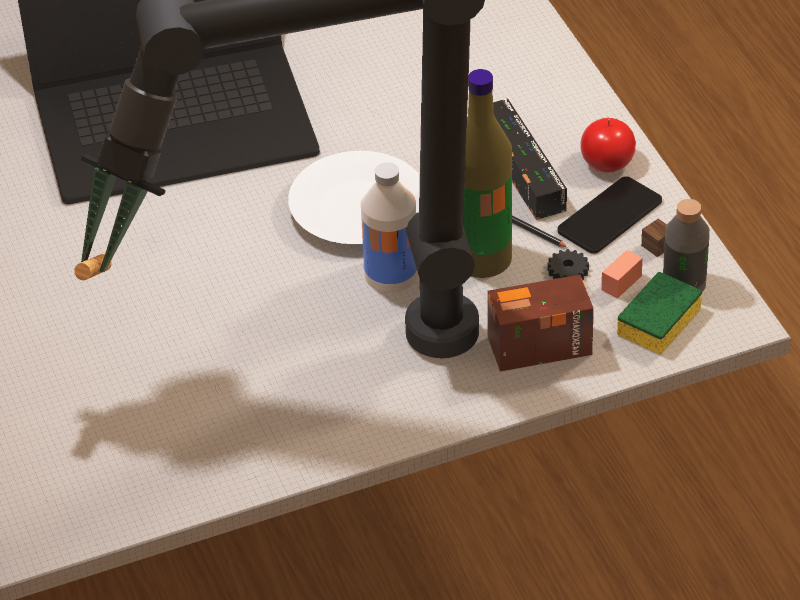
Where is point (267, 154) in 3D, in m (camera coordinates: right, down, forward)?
(-0.177, -0.194, 3.648)

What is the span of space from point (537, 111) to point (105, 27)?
0.601 metres

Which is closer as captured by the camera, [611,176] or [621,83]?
[611,176]

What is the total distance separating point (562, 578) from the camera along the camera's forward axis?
3952mm

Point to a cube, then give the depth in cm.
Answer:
(654, 237), 348.6 cm

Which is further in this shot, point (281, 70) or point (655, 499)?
point (655, 499)

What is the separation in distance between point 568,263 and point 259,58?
1.917 feet

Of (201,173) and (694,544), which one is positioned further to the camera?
(694,544)

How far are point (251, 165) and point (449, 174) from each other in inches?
20.26

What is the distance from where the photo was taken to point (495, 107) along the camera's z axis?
12.002 ft

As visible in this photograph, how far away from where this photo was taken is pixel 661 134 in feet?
15.222

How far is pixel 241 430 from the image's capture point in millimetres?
3307

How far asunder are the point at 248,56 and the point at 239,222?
0.326 metres

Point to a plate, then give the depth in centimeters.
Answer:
(341, 192), 360.2 centimeters

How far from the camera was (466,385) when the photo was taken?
10.992ft

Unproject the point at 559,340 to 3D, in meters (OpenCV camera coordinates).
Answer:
(0.196, 0.050, 3.349)

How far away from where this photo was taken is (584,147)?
11.789 ft

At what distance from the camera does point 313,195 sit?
11.786 ft

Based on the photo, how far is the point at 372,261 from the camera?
11.295 feet
